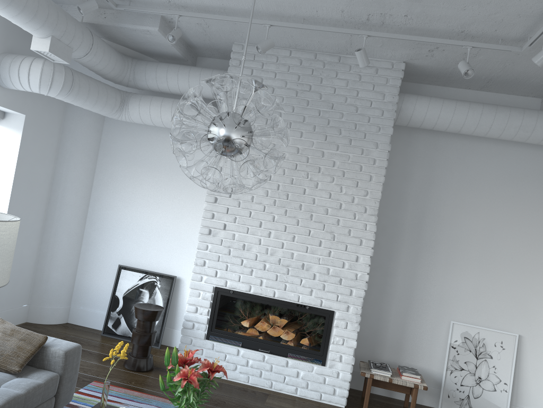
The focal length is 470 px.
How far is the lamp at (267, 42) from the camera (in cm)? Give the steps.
Edge pixels: (271, 25), (259, 53)
True size: about 24.6 cm
Apparent size = sqrt((271 - 259)^2 + (53 - 25)^2) = 30 px
Distance from the camera = focal length * true size / apparent size = 470 * 24.6 / 30 = 385.4 cm
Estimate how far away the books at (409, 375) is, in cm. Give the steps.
Edge pixels: (397, 370), (421, 376)
True size: about 23.0 cm
Apparent size = sqrt((421 - 397)^2 + (376 - 370)^2) = 25 px
Distance from the camera = focal length * true size / apparent size = 470 * 23.0 / 25 = 432.4 cm
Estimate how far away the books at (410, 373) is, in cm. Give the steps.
Edge pixels: (397, 371), (421, 375)
True size: about 22.4 cm
Apparent size = sqrt((421 - 397)^2 + (375 - 371)^2) = 24 px
Distance from the camera = focal length * true size / apparent size = 470 * 22.4 / 24 = 438.7 cm
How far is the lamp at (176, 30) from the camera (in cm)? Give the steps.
Edge pixels: (179, 16), (167, 40)
True size: about 22.8 cm
Apparent size = sqrt((179 - 167)^2 + (40 - 16)^2) = 27 px
Distance from the camera = focal length * true size / apparent size = 470 * 22.8 / 27 = 396.9 cm
